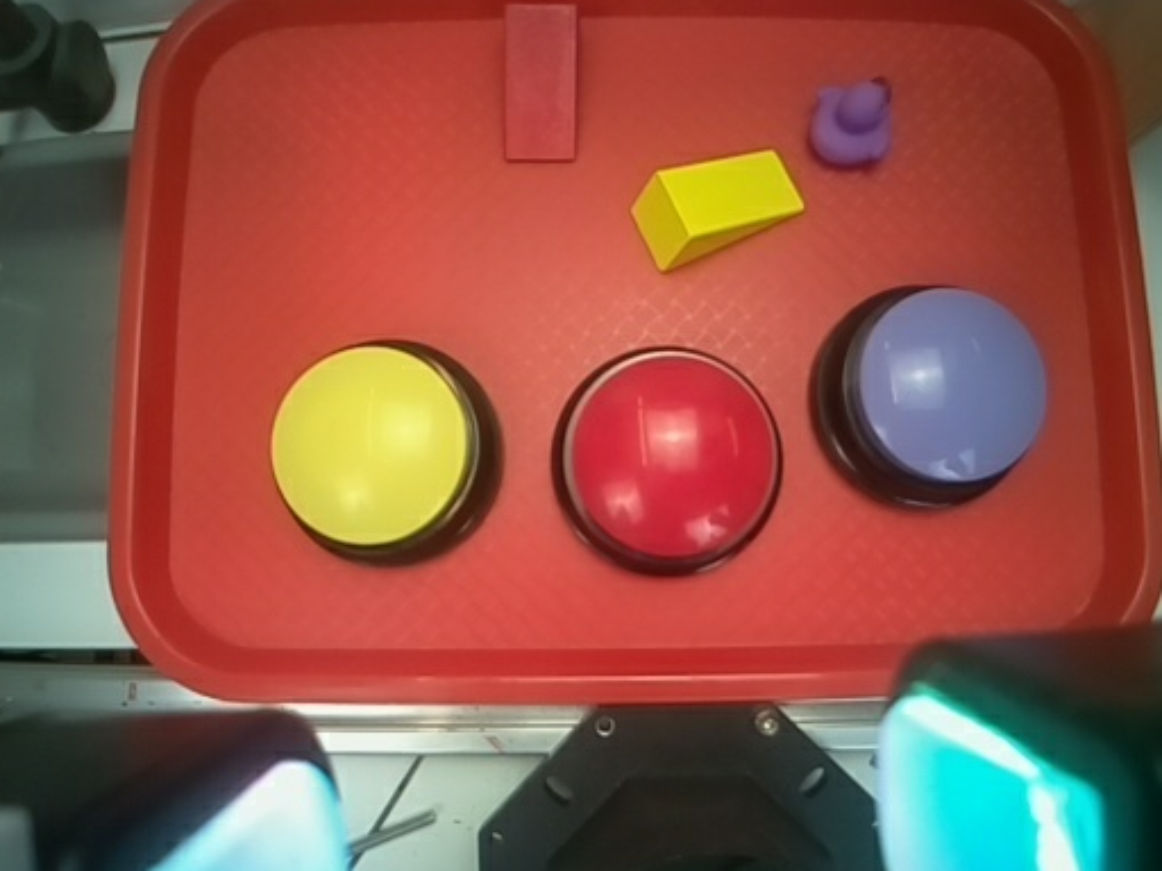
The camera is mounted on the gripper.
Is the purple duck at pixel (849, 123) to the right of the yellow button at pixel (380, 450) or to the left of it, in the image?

right

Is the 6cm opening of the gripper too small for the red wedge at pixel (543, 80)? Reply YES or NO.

NO

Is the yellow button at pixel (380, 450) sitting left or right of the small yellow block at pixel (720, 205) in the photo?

left

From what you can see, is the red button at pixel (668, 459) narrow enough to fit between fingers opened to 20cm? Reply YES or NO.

YES

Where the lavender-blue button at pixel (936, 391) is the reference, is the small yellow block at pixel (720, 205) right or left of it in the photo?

left

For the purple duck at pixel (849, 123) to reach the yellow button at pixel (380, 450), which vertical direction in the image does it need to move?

down

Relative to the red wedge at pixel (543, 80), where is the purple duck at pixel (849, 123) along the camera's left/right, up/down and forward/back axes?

right by 12.1cm, down by 2.4cm and back by 1.4cm

